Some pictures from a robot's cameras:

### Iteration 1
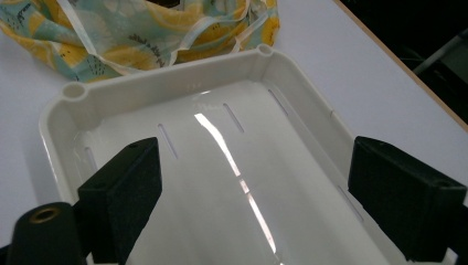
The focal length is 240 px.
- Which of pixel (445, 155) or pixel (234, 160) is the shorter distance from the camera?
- pixel (234, 160)
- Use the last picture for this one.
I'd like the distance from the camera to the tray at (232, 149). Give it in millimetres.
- 209mm

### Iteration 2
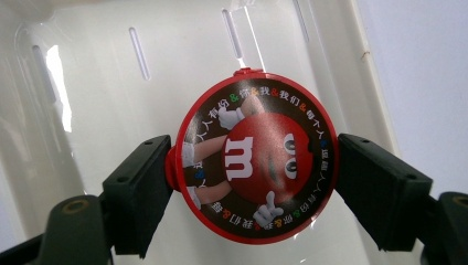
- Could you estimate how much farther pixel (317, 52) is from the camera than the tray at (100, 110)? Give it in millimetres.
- 32mm
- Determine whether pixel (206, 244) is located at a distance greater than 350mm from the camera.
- no
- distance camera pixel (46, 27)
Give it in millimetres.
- 144mm

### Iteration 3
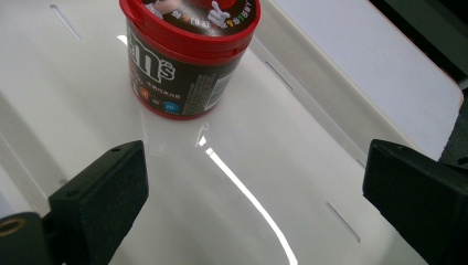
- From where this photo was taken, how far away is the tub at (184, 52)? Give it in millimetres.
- 107mm
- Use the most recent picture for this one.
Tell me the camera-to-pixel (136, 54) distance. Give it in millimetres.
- 123mm
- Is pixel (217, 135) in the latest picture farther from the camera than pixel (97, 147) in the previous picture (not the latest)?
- yes
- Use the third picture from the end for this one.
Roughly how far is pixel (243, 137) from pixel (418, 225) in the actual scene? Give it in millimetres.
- 159mm
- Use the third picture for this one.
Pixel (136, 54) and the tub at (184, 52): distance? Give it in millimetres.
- 33mm
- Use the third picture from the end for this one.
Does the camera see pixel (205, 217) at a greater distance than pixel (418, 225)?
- yes
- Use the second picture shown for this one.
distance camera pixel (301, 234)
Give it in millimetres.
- 175mm
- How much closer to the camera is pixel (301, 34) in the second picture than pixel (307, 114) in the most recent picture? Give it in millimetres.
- 28mm
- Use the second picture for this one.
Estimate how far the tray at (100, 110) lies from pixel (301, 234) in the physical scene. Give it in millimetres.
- 162mm
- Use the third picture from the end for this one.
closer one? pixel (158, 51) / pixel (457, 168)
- pixel (158, 51)
